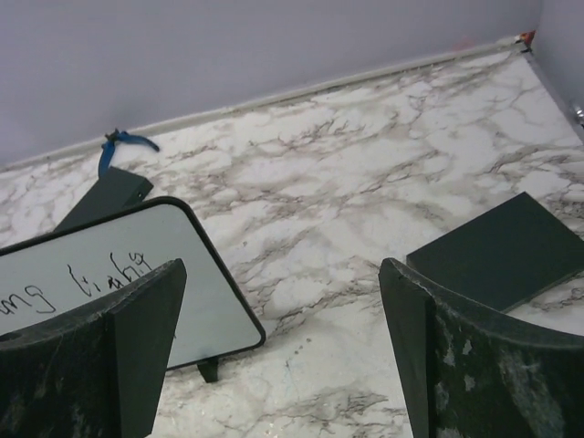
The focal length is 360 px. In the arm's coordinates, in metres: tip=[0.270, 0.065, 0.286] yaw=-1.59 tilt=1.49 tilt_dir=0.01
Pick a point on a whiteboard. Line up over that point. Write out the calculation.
Whiteboard: pixel (51, 274)
Where the gripper would land: (360, 390)
Error right in the picture: about -0.240 m
Error up in the picture: about 0.072 m
Picture right, in the arm's axes = (cos(yaw), sin(yaw)) = (cos(-1.59), sin(-1.59)) = (-0.019, -1.000)
Picture up, in the arm's axes = (-sin(yaw), cos(yaw)) = (1.000, -0.019)
Move = error right * picture right + error up * picture up = -0.240 * (-0.019, -1.000) + 0.072 * (1.000, -0.019) = (0.077, 0.239) m
Target = tip + move = (0.270, 0.065) + (0.077, 0.239) = (0.347, 0.304) m
Distance to move = sqrt(0.077^2 + 0.239^2) = 0.251 m
Lined up before the move (within 0.02 m)? 0.251 >= 0.02, so no
